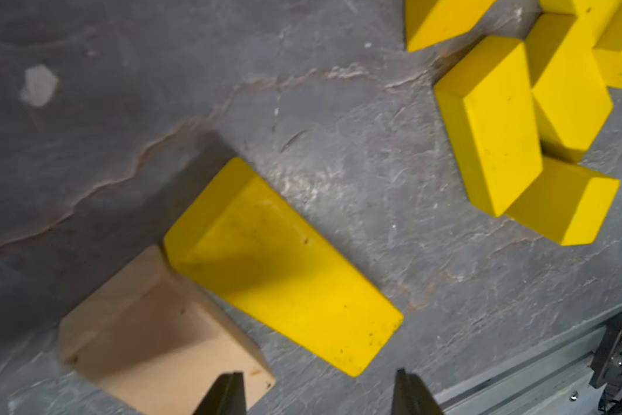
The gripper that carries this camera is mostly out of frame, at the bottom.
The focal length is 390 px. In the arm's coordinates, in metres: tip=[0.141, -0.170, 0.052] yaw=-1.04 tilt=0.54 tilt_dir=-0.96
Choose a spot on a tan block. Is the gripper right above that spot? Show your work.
Tan block: pixel (161, 338)
Where the gripper would land: (270, 327)
Error right in the picture ≈ -0.029 m
Error up in the picture ≈ 0.009 m (as if seen from straight overhead; perspective puts the point's pixel below the landing spot)
Picture right, in the arm's axes = (cos(yaw), sin(yaw)) = (cos(-1.04), sin(-1.04)) = (0.506, -0.862)
Picture up, in the arm's axes = (-sin(yaw), cos(yaw)) = (0.862, 0.506)
Move = error right * picture right + error up * picture up = -0.029 * (0.506, -0.862) + 0.009 * (0.862, 0.506) = (-0.007, 0.030) m
Target = tip + move = (0.141, -0.170) + (-0.007, 0.030) = (0.134, -0.140) m
Distance to move = sqrt((-0.007)^2 + 0.030^2) = 0.031 m
Lined up (within 0.02 m)? 0.031 >= 0.02, so no
